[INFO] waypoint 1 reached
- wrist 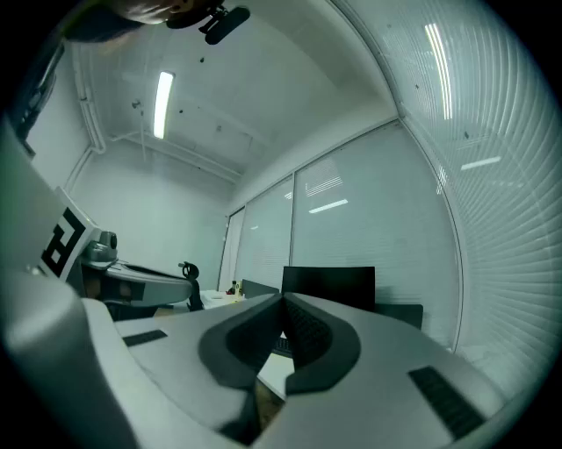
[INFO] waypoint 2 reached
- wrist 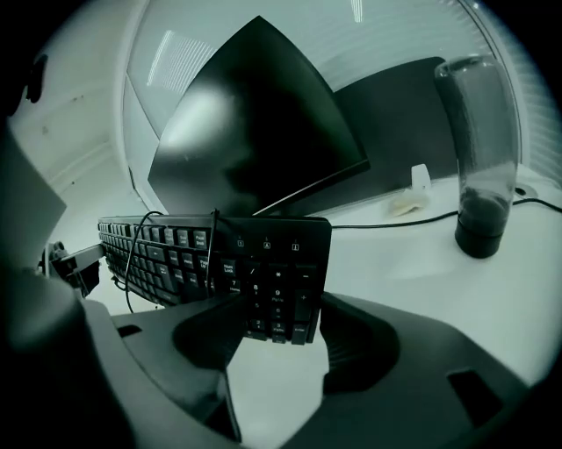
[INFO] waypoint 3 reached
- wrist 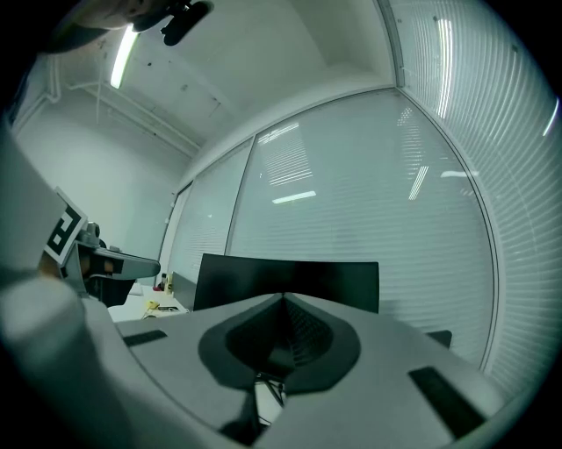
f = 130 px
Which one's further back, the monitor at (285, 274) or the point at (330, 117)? the point at (330, 117)
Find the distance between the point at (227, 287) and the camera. 0.40 m
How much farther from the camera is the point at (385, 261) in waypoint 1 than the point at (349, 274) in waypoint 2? 0.48 m
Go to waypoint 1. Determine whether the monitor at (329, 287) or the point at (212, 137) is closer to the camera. the monitor at (329, 287)
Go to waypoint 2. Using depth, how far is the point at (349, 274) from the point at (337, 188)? 0.21 m
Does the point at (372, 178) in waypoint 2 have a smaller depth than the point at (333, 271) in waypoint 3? yes
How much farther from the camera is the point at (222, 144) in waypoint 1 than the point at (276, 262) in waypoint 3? 2.16 m
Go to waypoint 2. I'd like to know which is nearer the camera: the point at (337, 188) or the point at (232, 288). the point at (232, 288)
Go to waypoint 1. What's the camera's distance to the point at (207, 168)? 2.98 m
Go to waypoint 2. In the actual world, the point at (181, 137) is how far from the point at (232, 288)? 0.37 m
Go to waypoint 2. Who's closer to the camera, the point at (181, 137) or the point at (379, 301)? the point at (379, 301)
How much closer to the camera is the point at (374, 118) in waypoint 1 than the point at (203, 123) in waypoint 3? 1.11 m
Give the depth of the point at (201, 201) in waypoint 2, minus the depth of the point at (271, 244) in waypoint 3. -0.29 m
